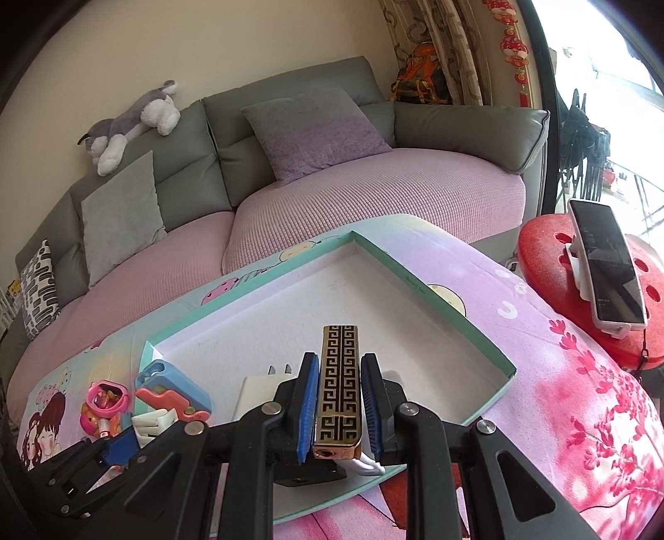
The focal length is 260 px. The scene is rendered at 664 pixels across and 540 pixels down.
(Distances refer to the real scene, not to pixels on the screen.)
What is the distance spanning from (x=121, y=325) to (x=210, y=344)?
322 millimetres

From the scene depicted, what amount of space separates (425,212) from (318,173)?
395 millimetres

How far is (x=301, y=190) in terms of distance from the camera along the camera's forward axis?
1.989 ft

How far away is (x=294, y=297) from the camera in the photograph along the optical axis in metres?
0.276

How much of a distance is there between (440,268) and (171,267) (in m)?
0.540

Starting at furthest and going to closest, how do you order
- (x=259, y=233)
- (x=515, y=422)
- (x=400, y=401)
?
(x=259, y=233), (x=515, y=422), (x=400, y=401)

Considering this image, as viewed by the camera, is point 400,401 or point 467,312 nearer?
point 400,401

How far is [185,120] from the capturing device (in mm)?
727

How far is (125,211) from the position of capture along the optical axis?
0.631 m

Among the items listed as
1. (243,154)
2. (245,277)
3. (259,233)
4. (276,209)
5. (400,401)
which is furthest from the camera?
(243,154)

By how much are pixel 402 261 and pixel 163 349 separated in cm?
30.8

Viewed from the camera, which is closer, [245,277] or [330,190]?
[245,277]

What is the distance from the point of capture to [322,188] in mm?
570

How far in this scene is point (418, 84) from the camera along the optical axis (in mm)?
842

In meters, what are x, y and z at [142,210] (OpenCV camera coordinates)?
(-0.667, -0.287, 0.660)

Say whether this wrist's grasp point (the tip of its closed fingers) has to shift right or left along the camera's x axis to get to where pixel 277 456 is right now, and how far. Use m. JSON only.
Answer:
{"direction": "left", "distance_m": 0.019}

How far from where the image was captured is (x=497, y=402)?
5.49 inches

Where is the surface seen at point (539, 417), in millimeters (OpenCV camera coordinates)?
(136, 83, 116)

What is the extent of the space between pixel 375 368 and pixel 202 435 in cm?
7.1

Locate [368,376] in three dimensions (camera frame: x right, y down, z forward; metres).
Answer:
(0.013, 0.033, 0.098)

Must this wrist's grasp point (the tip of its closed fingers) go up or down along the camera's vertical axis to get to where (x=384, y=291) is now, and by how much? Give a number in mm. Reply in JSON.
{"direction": "up", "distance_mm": 38}

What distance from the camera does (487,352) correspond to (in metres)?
0.150

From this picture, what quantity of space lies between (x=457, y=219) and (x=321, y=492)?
1.768ft

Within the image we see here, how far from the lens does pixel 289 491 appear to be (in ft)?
0.427

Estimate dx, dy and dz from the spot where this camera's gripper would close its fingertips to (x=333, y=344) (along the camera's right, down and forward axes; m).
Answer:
(-0.002, -0.011, -0.003)

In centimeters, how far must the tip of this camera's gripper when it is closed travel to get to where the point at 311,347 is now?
9.4

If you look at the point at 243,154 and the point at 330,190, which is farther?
the point at 243,154
